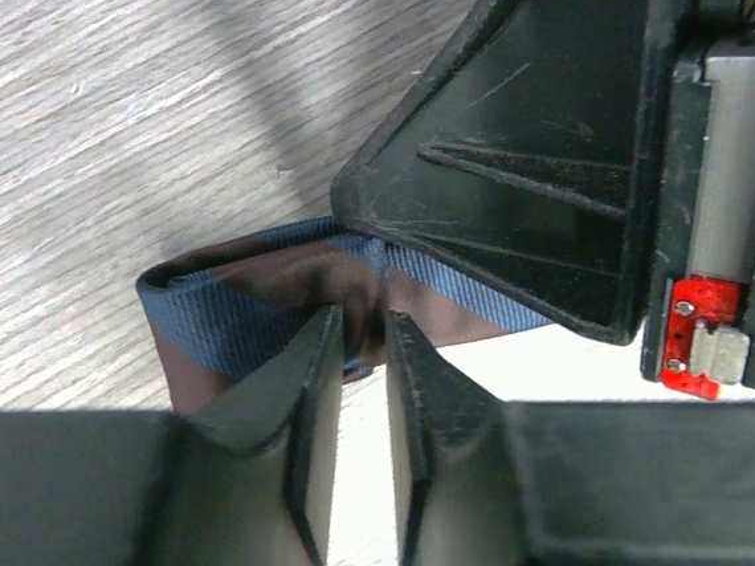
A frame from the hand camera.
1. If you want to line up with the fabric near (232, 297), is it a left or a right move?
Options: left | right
left
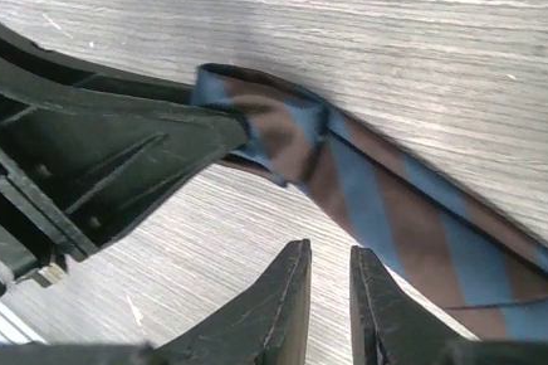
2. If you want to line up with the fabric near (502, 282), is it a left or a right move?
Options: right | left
right
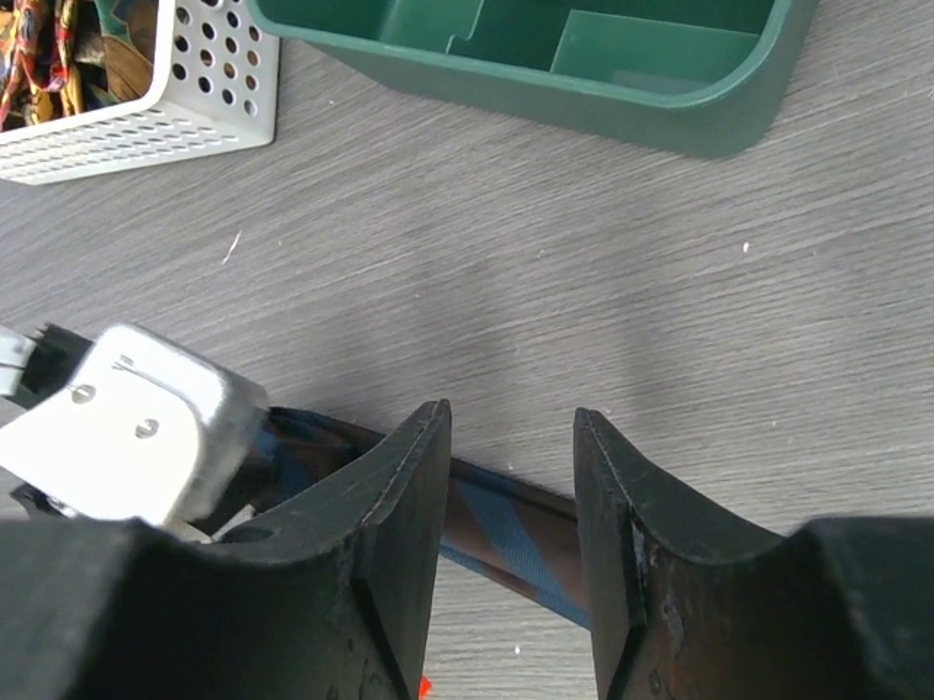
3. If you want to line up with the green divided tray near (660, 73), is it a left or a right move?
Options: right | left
right
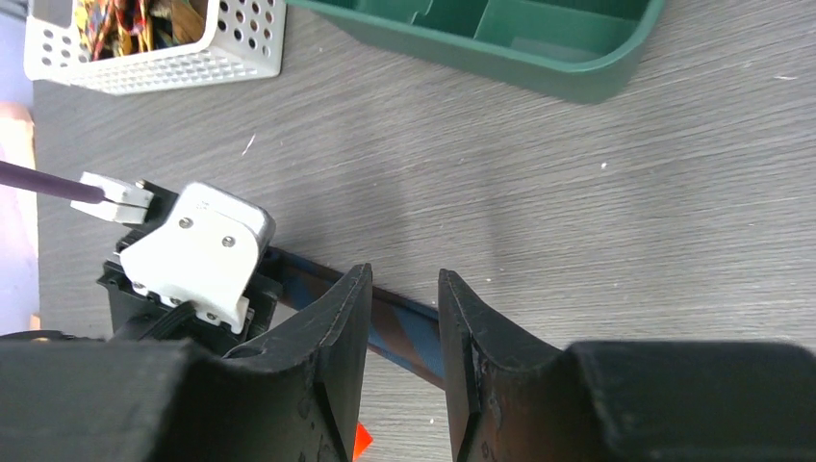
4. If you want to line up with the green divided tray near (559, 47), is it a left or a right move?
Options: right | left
right
